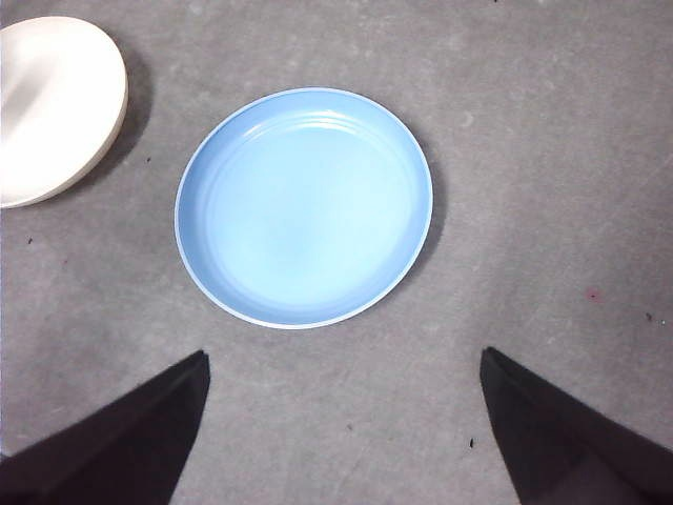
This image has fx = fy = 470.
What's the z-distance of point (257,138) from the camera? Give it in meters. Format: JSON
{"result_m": 0.400}
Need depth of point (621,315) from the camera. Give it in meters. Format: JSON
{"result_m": 0.329}
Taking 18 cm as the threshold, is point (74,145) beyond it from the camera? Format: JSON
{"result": true}
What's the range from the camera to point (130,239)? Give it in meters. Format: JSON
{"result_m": 0.397}
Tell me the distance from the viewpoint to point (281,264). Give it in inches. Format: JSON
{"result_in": 14.4}
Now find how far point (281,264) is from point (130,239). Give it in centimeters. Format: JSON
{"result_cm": 13.4}
